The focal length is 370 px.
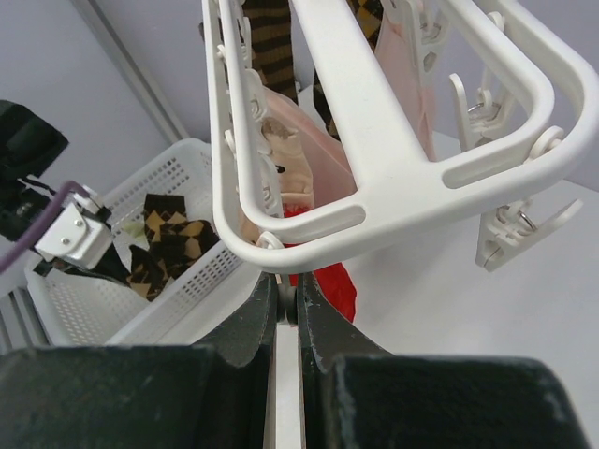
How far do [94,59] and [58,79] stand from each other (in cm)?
6.5

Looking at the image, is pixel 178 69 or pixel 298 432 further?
pixel 178 69

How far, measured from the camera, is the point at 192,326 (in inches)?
21.94

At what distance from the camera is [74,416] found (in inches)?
1.20

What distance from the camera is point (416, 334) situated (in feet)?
1.530

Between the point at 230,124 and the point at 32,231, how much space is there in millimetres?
282

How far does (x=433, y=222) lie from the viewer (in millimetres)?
111

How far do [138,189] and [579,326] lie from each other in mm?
678

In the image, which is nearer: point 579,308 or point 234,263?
point 579,308

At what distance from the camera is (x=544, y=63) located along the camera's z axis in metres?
0.125

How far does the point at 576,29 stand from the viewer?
406mm

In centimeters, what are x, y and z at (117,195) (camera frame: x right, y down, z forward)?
(-31.4, -5.6, 62.9)

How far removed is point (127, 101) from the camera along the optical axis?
662mm

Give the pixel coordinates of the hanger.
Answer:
[374, 140]

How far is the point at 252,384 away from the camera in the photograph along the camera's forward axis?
1.77 inches

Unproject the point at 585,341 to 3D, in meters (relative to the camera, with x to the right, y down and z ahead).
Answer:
(0.327, 0.131, 0.414)

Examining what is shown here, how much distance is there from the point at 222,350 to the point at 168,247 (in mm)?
556

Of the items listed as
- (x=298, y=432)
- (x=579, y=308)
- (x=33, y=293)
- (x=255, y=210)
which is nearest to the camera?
(x=298, y=432)
